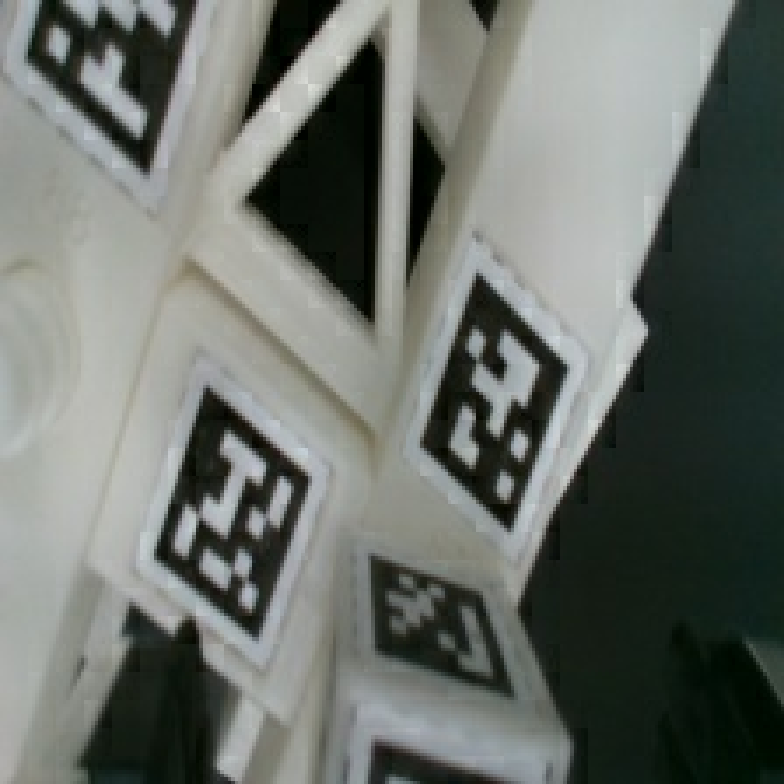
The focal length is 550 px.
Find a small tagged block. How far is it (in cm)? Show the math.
Location: (502, 379)
Edge pixels: (424, 374), (566, 424)
Apparent size = √((566 − 424)² + (424 − 374)²) = 151 px
Real size ≈ 2.8 cm
Depth = focal length × real size / apparent size = 550 × 2.8 / 151 = 10.2 cm
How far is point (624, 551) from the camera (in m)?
0.21
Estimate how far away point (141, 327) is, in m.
0.10
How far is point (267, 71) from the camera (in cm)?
16.8
